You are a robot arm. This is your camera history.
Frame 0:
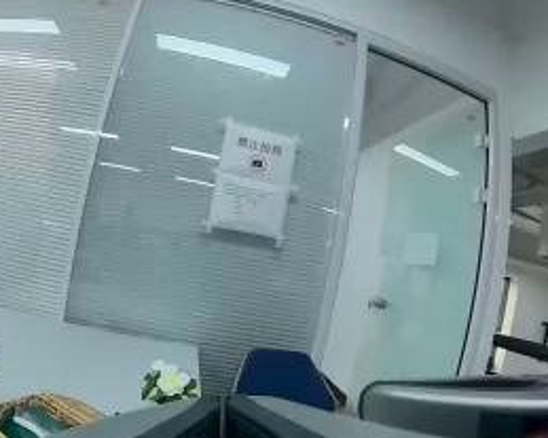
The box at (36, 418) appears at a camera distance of 0.4 metres.
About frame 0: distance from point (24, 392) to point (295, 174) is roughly 1.3 metres
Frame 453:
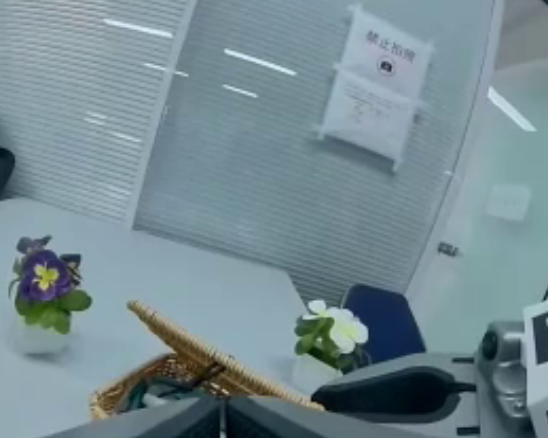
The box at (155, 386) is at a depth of 0.3 metres.
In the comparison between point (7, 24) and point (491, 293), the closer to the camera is point (7, 24).
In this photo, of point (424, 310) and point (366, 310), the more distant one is point (424, 310).
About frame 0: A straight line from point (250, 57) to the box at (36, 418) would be 1.5 metres long.
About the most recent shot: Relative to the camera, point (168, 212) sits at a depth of 1.1 metres.
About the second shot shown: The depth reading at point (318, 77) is 1.1 metres.
